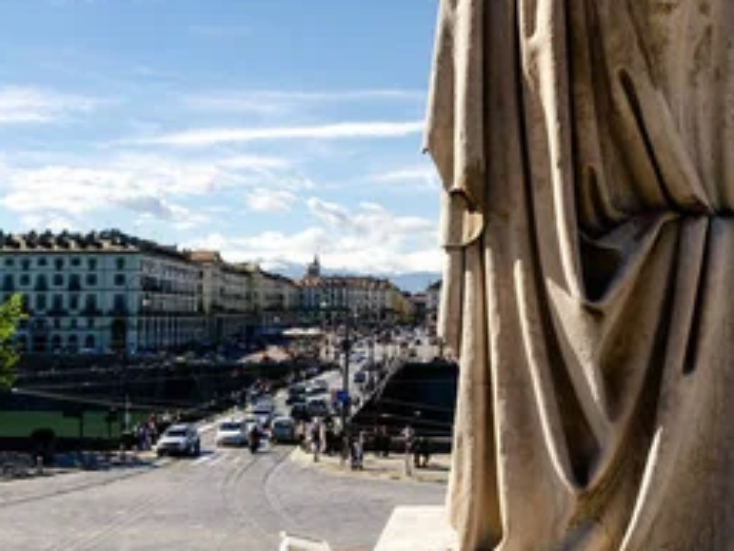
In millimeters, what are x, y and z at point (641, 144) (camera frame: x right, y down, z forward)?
(762, -366, 3007)

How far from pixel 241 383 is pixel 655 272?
79009 millimetres

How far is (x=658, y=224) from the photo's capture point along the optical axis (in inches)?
117

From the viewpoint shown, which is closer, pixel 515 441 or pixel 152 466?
pixel 515 441

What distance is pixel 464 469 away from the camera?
3058 millimetres

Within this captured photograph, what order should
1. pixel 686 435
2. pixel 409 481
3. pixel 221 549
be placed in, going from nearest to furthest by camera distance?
pixel 686 435 < pixel 221 549 < pixel 409 481

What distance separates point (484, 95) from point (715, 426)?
1091 millimetres

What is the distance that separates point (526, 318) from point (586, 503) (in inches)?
19.9

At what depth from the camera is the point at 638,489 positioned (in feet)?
9.54

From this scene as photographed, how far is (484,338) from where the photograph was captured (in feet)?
10.2

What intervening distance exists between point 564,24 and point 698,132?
0.49 metres

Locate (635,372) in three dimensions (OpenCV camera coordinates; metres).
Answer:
(0.72, 0.26, 2.95)

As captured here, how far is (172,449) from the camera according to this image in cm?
3842

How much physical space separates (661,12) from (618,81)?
0.81 ft

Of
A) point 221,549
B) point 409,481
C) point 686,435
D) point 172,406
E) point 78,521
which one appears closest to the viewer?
point 686,435

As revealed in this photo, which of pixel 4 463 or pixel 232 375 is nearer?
pixel 4 463

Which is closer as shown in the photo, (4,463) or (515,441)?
(515,441)

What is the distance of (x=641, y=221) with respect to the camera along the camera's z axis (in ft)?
9.88

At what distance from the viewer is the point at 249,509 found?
25.9 m

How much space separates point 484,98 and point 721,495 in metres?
1.23

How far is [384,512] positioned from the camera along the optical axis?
24.4m

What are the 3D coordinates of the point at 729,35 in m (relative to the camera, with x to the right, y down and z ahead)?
(1.03, -0.68, 3.03)

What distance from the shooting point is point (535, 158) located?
9.98 feet
